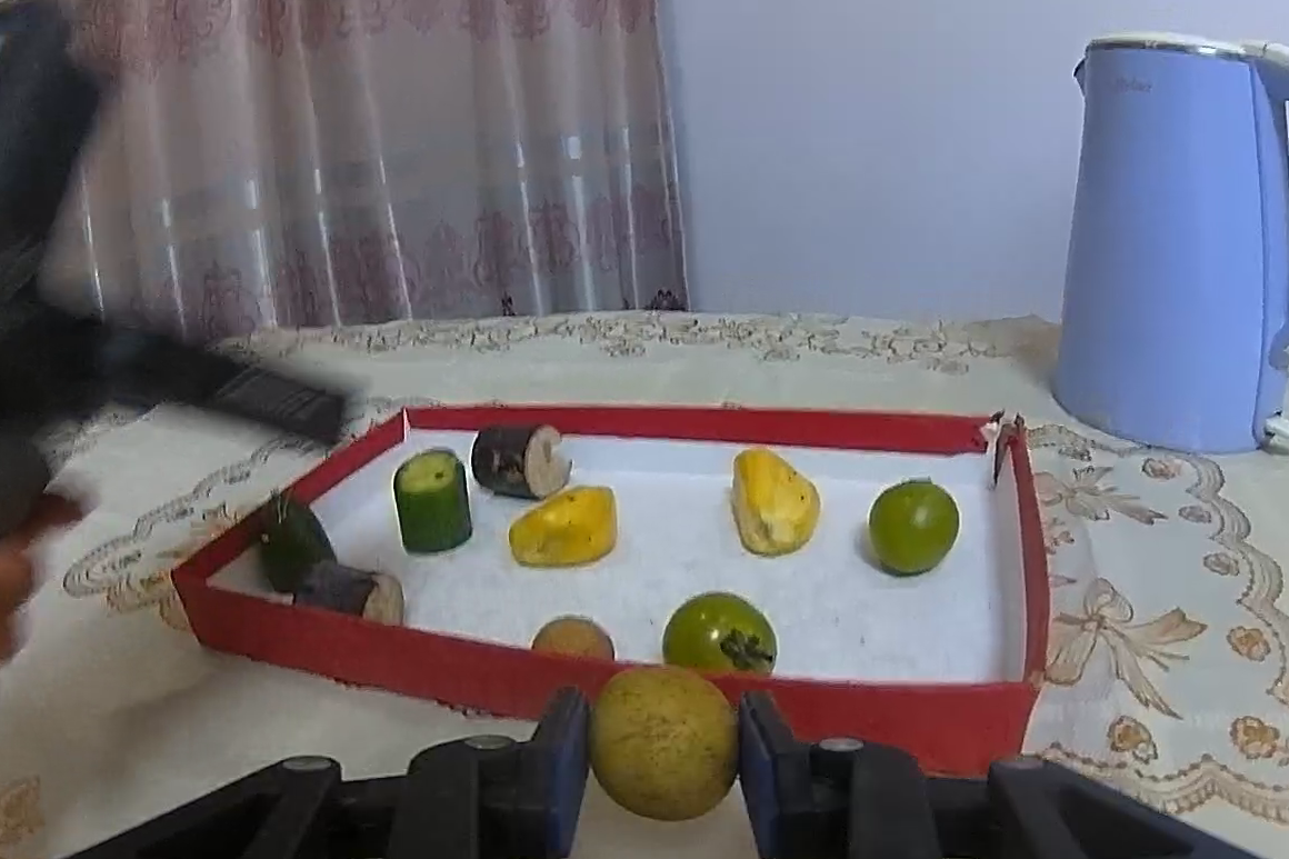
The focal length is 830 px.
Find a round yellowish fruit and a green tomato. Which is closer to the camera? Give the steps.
Round yellowish fruit: at (662, 742), depth ≈ 12.7 cm
Green tomato: at (718, 635), depth ≈ 24.1 cm
Comparison: 12.7 < 24.1
Answer: round yellowish fruit
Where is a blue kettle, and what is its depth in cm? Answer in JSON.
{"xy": [1205, 246], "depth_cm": 35.8}
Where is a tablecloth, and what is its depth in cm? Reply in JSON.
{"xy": [1243, 690], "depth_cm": 22.5}
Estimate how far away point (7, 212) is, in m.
0.115
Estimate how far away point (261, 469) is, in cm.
48.2
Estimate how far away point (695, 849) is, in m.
0.204
